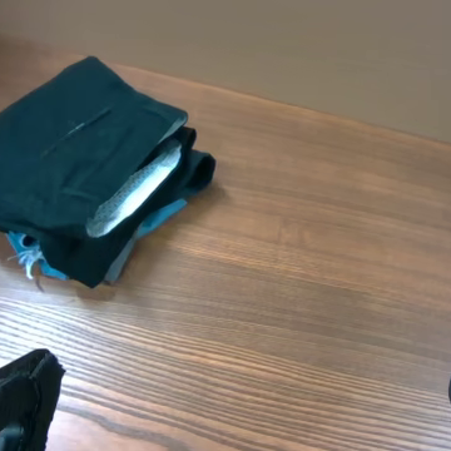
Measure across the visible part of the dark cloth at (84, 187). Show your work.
True size: about 22.9 cm
Endpoints: (10, 107), (130, 237)
Size in the image = sqrt((130 - 10)^2 + (237 - 107)^2) = 177 px
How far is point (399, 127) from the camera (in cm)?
82.1
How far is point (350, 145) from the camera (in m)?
0.773
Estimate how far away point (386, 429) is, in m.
0.506
